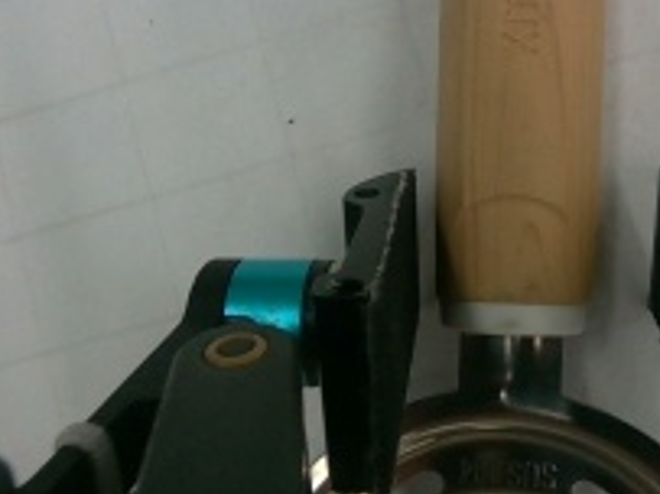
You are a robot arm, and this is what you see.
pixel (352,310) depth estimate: 6.5 cm
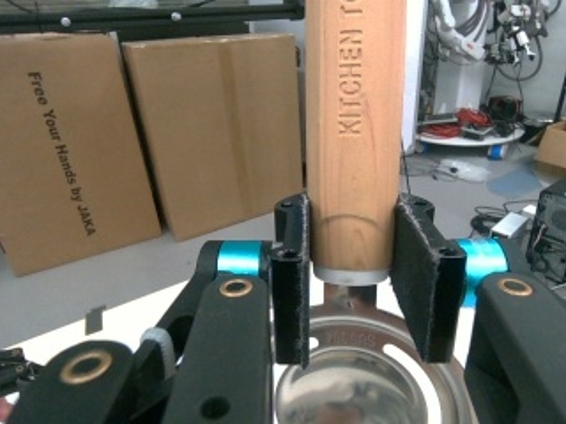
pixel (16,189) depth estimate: 157.8 cm
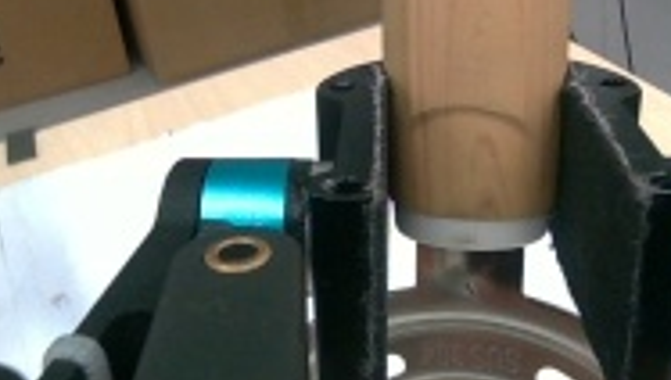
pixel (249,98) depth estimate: 63.2 cm
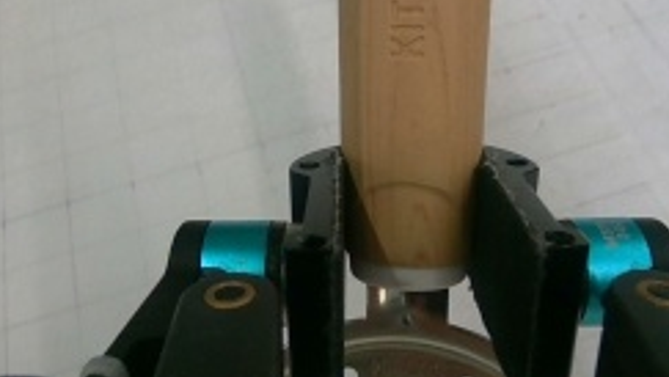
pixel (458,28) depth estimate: 8.0 cm
